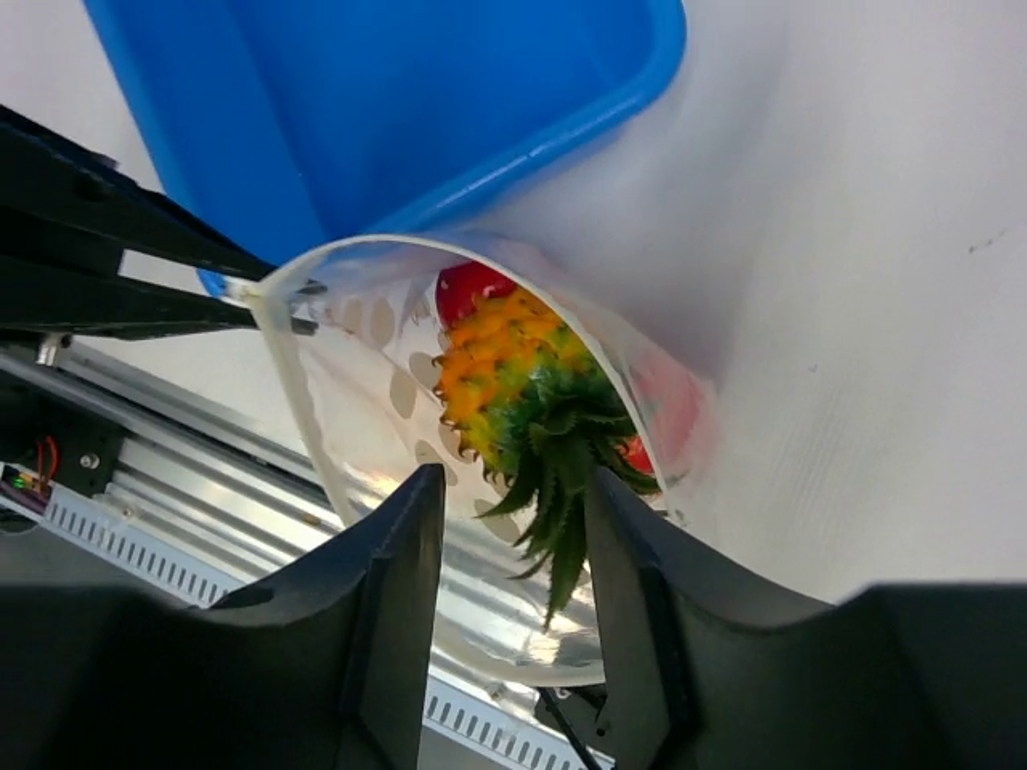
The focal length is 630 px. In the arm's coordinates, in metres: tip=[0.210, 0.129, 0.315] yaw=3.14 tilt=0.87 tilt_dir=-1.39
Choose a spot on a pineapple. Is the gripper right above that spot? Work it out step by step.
Pineapple: pixel (533, 405)
Spot straight below the gripper: (585, 427)
Offset right in the picture ≈ -0.026 m
Offset up in the picture ≈ 0.010 m
Picture right, in the arm's axes = (cos(yaw), sin(yaw)) = (cos(3.14), sin(3.14)) = (-1.000, 0.002)
Picture up, in the arm's axes = (-sin(yaw), cos(yaw)) = (-0.002, -1.000)
Move = offset right × picture right + offset up × picture up = -0.026 × (-1.000, 0.002) + 0.010 × (-0.002, -1.000) = (0.026, -0.010) m
Goal = tip + move = (0.210, 0.129) + (0.026, -0.010) = (0.236, 0.119) m
Distance to move = √(0.026² + (-0.010)²) = 0.028 m
Lined up (within 0.02 m)? 0.028 ≥ 0.02, so no
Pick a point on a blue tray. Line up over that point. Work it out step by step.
Blue tray: pixel (305, 124)
Spot straight below the gripper: (585, 427)
Offset right in the picture ≈ -0.236 m
Offset up in the picture ≈ 0.225 m
Picture right, in the arm's axes = (cos(yaw), sin(yaw)) = (cos(3.14), sin(3.14)) = (-1.000, 0.002)
Picture up, in the arm's axes = (-sin(yaw), cos(yaw)) = (-0.002, -1.000)
Move = offset right × picture right + offset up × picture up = -0.236 × (-1.000, 0.002) + 0.225 × (-0.002, -1.000) = (0.236, -0.225) m
Goal = tip + move = (0.210, 0.129) + (0.236, -0.225) = (0.446, -0.096) m
Distance to move = √(0.236² + (-0.225)²) = 0.326 m
Lined up before moving (within 0.02 m)? 0.326 ≥ 0.02, so no
